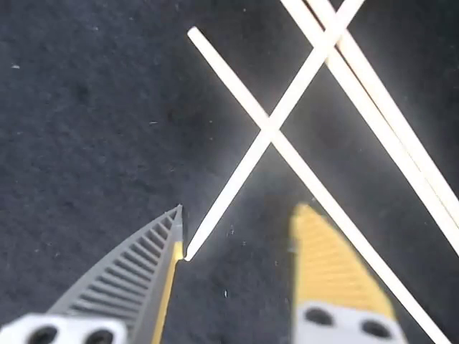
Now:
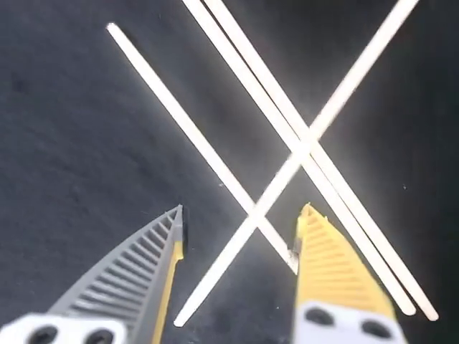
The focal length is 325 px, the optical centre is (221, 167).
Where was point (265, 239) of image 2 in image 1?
[363, 258]
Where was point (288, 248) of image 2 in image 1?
[389, 266]
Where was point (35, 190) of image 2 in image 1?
[102, 214]
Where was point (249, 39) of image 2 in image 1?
[354, 39]
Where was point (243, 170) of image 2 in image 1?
[342, 187]
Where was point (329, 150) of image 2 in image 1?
[442, 163]
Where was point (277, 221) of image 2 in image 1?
[379, 239]
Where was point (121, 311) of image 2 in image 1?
on the gripper
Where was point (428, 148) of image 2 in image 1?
out of view
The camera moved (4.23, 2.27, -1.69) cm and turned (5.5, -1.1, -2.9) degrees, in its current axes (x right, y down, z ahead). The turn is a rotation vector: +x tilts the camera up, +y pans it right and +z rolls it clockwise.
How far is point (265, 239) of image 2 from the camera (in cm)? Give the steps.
Match in image 1: (363, 258)
Lens distortion: small
Without the rotation = (363, 258) rotated by (-5.5, 1.1, 2.9) degrees = (370, 301)
Shift in x = 370 − 265 = 105 px
Pixels from centre = 370 − 221 = 149 px
Depth = (focal length × move right − pixels from centre × move ahead) ÷ shift = (325 × 4.23 − 149 × (-1.69)) ÷ 105 = (1374.75 − (-251.81)) ÷ 105 = 1626.56 ÷ 105 = 15.5 cm
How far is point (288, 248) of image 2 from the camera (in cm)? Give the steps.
Match in image 1: (389, 266)
Lens distortion: small
Without the rotation = (389, 266) rotated by (-5.5, 1.1, 2.9) degrees = (397, 312)
Shift in x = 397 − 288 = 109 px
Pixels from centre = 397 − 221 = 176 px
Depth = (focal length × move right − pixels from centre × move ahead) ÷ shift = (325 × 4.23 − 176 × (-1.69)) ÷ 109 = (1374.75 − (-297.44)) ÷ 109 = 1672.19 ÷ 109 = 15.3 cm
